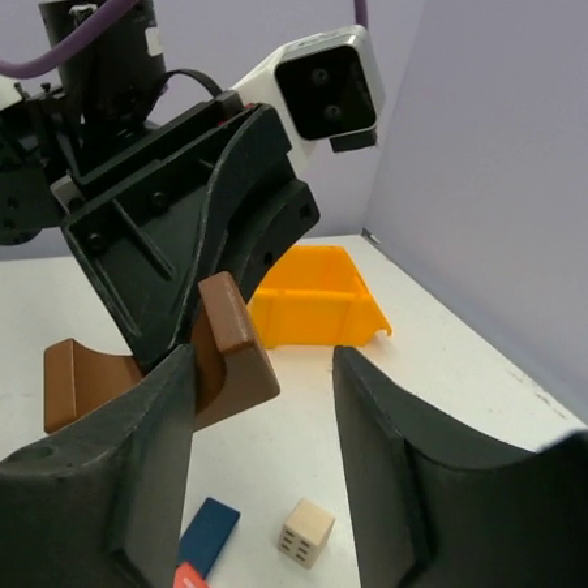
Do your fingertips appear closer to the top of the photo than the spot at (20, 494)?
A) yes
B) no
A) yes

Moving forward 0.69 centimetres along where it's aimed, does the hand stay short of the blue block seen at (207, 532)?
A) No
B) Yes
B) Yes

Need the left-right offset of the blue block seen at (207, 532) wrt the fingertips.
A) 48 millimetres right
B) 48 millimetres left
B) 48 millimetres left

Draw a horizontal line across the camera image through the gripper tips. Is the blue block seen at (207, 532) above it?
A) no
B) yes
A) no

